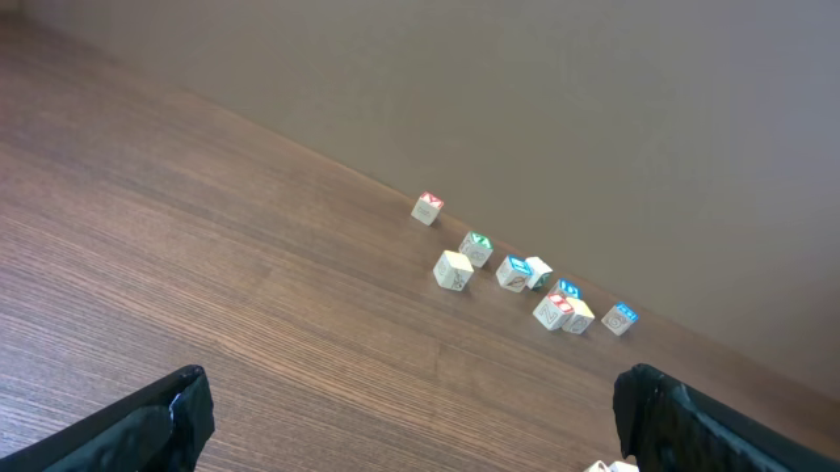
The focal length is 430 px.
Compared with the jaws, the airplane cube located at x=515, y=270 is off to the right.
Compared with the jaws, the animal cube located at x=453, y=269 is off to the right.
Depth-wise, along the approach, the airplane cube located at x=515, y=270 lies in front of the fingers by 38.0 cm.
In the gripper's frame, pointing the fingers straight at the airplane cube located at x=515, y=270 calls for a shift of 11.4 cm right and 19.4 cm down.
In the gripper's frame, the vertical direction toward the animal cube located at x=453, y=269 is down.
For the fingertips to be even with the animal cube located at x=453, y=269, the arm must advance 32.5 cm.
